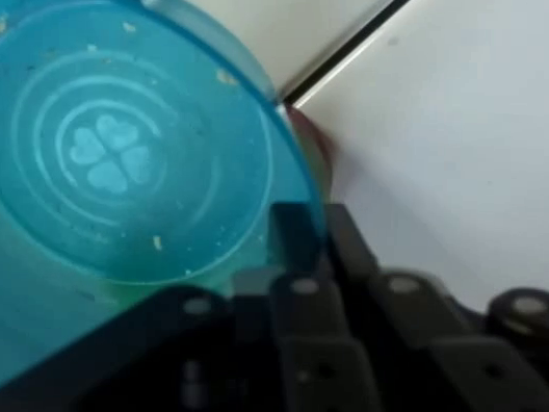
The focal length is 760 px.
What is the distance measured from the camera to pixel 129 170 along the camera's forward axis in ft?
0.65

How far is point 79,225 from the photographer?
0.672 ft

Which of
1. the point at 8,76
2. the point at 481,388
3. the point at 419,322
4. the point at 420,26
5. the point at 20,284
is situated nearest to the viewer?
the point at 481,388

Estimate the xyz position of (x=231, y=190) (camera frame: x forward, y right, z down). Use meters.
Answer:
(0.200, -0.012, -0.004)

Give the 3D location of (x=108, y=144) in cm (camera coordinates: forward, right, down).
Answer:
(19.4, -4.3, -1.6)

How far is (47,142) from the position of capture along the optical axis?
0.631 ft

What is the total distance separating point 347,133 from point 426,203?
0.04m

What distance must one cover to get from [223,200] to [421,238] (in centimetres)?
15.3

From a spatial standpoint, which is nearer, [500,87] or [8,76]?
[8,76]

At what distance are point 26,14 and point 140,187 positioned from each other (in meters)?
0.06

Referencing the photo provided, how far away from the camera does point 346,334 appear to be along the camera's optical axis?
0.11 meters

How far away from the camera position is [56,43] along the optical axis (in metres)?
0.17

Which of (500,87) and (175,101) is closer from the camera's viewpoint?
(175,101)

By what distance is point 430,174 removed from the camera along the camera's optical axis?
1.059 ft

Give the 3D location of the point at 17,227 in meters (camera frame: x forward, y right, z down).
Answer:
(0.202, -0.070, 0.006)

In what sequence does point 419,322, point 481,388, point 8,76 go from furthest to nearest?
point 8,76 → point 419,322 → point 481,388

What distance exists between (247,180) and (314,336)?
0.306 ft

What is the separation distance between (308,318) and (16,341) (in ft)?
0.36

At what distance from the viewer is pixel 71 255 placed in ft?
0.68

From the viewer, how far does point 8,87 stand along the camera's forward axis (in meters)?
0.18

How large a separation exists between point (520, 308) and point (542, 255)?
21.6cm

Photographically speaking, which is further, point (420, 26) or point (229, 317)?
point (420, 26)

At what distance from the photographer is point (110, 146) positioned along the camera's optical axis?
0.637 feet
